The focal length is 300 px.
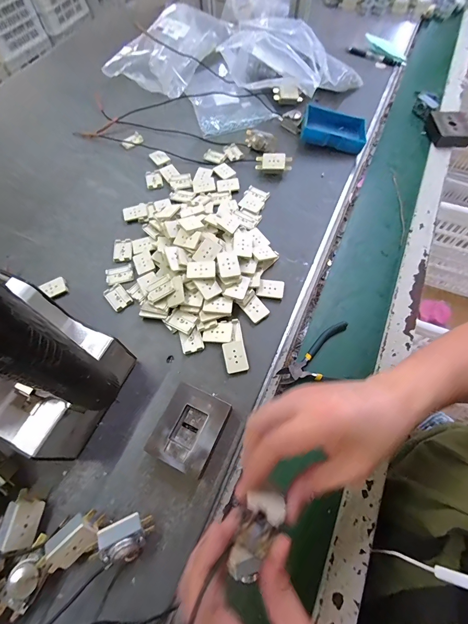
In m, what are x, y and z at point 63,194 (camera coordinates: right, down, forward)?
(-0.293, -0.202, 0.512)

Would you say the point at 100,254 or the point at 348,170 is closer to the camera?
the point at 100,254

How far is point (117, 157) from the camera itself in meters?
0.547

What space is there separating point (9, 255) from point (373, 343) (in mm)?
551

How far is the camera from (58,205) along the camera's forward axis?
1.644ft

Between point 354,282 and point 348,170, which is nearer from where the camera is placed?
point 354,282

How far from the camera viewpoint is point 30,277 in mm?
436

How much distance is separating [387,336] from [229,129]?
0.467 metres

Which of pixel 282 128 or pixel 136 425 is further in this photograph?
pixel 282 128

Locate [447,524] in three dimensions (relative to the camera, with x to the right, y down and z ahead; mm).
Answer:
(210, 208, 293)

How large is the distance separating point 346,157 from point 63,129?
54.6 centimetres

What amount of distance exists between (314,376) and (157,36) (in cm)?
72.8

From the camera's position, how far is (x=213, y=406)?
1.083ft

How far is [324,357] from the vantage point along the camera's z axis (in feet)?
1.338

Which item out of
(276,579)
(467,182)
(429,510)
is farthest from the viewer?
(467,182)

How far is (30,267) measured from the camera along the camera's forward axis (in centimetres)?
44.3

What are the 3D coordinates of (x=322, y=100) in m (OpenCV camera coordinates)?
(0.180, -0.432, 0.609)

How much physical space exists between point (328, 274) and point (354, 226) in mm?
106

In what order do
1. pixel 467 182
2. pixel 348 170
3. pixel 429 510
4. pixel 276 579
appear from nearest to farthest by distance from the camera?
pixel 276 579
pixel 429 510
pixel 348 170
pixel 467 182

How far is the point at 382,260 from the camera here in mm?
481

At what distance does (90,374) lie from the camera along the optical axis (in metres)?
0.208

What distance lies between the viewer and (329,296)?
0.463 m

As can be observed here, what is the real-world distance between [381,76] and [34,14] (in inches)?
73.02
